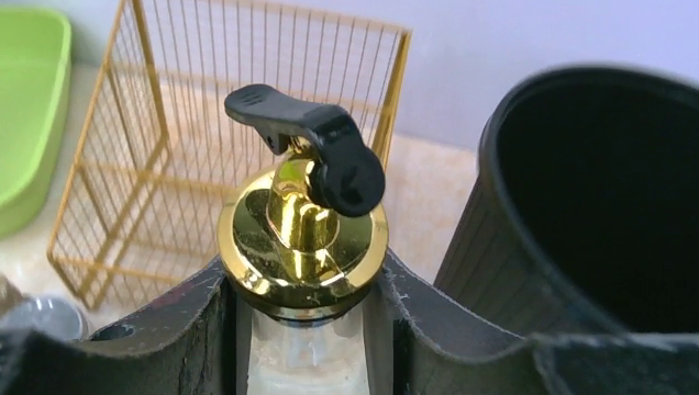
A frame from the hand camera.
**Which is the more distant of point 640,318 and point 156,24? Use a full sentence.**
Between point 156,24 and point 640,318, the one that lies farther from the camera is point 156,24.

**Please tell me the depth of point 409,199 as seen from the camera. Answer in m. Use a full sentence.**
Measured from the camera, point 409,199 is 0.606 metres away.

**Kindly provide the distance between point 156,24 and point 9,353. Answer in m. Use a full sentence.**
The estimated distance from point 9,353 to point 156,24 is 0.661 metres.

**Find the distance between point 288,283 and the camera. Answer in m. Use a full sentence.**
In this image, the depth of point 288,283 is roughly 0.095 metres.

